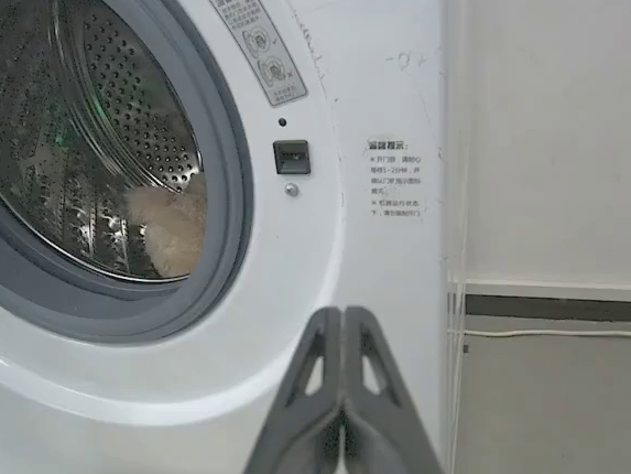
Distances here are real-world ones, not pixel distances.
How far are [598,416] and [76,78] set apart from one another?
0.763 metres

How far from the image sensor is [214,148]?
359mm

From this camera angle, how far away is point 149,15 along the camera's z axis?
33.3 cm

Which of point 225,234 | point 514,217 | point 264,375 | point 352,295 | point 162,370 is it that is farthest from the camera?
point 514,217

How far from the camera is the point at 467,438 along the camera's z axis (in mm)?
727

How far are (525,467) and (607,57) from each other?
55.4 cm

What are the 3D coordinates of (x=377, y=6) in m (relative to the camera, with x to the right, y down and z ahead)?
(0.030, -0.115, 0.281)

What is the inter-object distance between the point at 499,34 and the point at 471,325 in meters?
0.470

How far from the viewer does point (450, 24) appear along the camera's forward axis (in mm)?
285

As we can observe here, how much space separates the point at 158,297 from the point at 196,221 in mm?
123

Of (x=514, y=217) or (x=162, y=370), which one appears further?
(x=514, y=217)

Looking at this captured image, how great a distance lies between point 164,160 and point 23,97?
139mm

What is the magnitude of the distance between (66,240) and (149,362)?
0.591ft

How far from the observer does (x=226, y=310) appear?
1.401 feet

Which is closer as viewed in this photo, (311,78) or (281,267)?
(311,78)

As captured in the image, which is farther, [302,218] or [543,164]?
[543,164]

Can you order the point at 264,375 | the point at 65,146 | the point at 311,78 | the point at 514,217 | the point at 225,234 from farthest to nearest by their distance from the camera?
the point at 514,217
the point at 65,146
the point at 264,375
the point at 225,234
the point at 311,78

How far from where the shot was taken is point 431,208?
320mm

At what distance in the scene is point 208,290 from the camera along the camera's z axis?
421 millimetres

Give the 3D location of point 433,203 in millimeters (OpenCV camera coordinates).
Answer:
(68, -19, 318)

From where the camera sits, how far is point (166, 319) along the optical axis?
0.446 metres

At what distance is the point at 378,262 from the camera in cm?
34.5

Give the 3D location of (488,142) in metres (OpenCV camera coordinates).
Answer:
(0.259, -0.141, 0.827)
